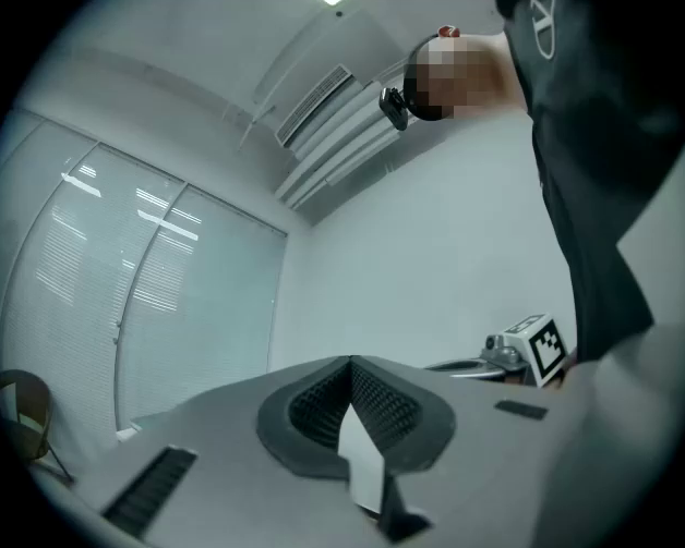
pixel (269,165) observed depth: 1.73 meters.
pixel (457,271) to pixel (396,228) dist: 0.53 meters.
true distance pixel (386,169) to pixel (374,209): 0.48 meters.
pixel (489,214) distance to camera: 0.71 meters.
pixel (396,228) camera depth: 1.13 meters.
